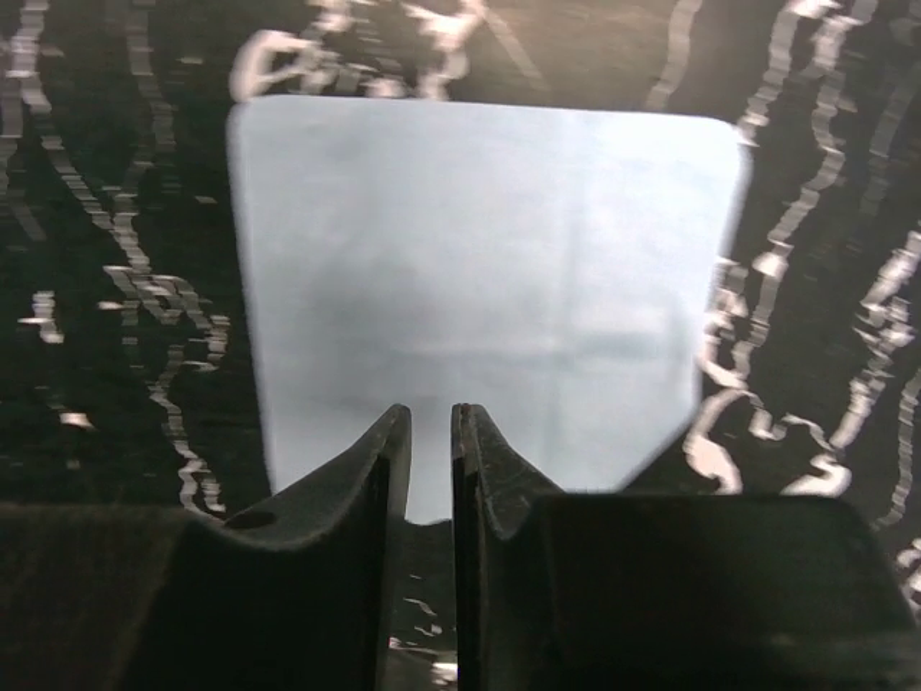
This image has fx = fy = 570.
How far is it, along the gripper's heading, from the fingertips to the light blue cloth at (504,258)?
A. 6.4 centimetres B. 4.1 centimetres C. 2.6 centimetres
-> B
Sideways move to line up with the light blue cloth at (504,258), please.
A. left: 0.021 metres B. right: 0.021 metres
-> B
